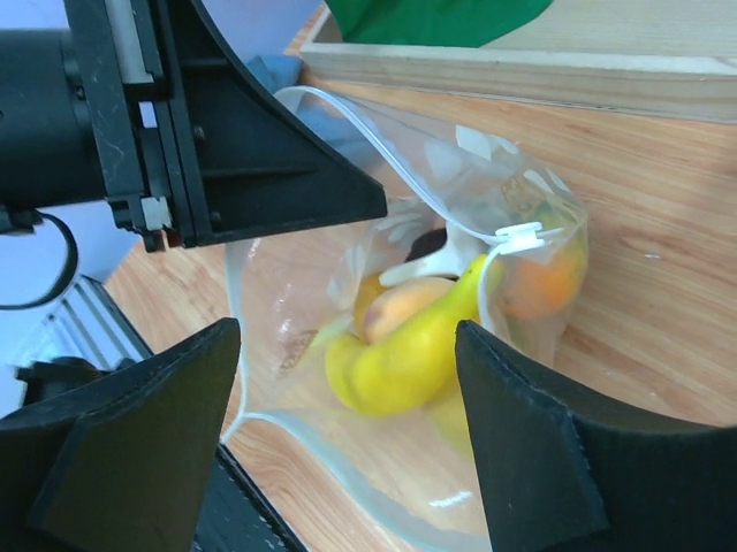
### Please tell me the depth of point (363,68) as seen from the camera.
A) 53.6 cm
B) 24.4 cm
A) 53.6 cm

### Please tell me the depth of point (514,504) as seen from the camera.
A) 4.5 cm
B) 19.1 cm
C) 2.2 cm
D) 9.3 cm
D) 9.3 cm

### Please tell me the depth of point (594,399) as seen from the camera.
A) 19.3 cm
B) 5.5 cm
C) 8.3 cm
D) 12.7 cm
C) 8.3 cm

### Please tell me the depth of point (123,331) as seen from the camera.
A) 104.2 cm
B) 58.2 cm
B) 58.2 cm

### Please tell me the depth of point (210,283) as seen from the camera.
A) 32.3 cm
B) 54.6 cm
B) 54.6 cm

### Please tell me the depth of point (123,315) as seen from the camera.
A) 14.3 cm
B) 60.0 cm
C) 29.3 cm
B) 60.0 cm

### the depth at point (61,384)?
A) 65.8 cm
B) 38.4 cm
B) 38.4 cm

